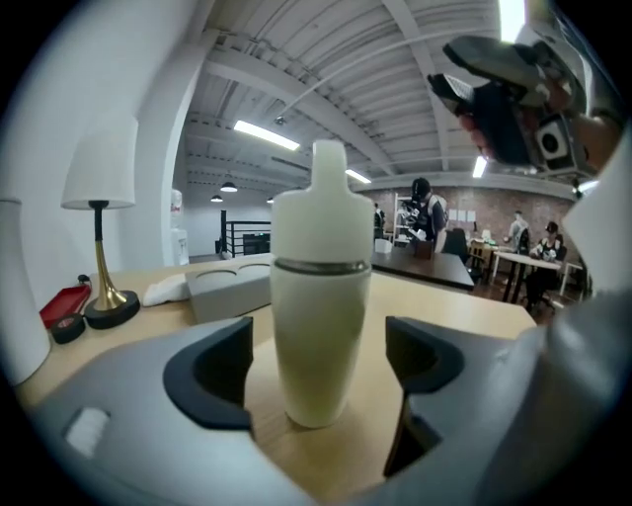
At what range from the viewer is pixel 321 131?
253.4 cm

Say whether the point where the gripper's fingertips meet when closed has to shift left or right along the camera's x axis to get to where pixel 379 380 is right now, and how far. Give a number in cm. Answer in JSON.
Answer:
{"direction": "right", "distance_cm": 6.2}

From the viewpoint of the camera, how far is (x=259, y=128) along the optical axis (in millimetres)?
1716

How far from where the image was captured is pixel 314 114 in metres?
1.68

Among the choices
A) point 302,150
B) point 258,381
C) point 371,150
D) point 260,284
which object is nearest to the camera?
point 258,381

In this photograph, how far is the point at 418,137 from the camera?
7.415ft

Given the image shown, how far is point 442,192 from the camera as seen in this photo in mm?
3183

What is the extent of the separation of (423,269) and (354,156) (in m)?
3.81

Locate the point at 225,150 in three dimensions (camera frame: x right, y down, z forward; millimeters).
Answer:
(-2268, -2443, 3000)

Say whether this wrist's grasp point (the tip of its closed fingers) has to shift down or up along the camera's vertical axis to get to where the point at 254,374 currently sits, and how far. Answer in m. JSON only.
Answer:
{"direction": "down", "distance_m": 0.086}

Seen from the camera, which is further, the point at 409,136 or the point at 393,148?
the point at 393,148

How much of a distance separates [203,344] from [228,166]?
196.37 inches

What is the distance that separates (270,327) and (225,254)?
3.93 metres

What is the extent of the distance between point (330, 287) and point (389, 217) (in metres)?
4.79

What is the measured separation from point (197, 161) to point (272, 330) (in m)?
4.92

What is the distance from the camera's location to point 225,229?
353.1 cm

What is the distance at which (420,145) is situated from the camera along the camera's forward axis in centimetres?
250.6

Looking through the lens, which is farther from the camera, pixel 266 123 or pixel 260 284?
pixel 266 123

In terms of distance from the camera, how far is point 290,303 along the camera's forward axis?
0.07 meters

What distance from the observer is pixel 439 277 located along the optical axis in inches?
18.00

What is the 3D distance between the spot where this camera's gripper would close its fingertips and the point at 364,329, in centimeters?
15.0

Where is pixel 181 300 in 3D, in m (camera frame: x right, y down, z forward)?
(-0.284, 0.112, 0.240)

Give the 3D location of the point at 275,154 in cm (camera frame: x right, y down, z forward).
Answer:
(-97.0, -221.3, 312.3)

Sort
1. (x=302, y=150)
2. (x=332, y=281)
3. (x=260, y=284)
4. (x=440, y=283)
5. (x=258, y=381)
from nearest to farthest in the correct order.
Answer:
(x=332, y=281) < (x=258, y=381) < (x=260, y=284) < (x=440, y=283) < (x=302, y=150)

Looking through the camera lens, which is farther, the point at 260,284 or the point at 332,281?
the point at 260,284

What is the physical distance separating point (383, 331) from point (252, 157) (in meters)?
4.53

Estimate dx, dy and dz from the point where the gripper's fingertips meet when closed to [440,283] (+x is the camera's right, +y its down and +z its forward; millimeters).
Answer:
(444, 75, 327)
